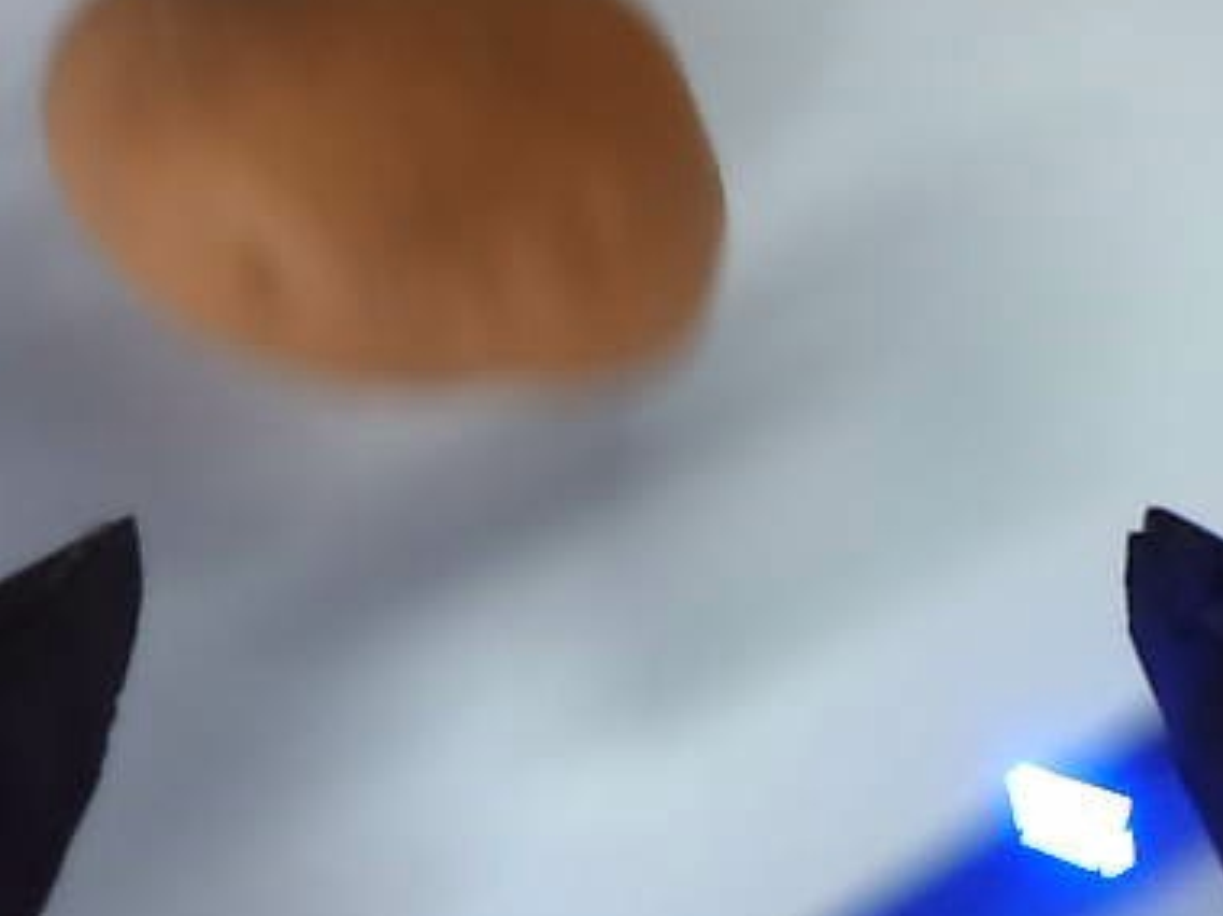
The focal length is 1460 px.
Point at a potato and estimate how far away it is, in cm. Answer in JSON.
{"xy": [385, 143], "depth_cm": 16.8}
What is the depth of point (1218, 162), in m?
0.262
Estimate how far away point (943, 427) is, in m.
0.248
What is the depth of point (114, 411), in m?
0.220
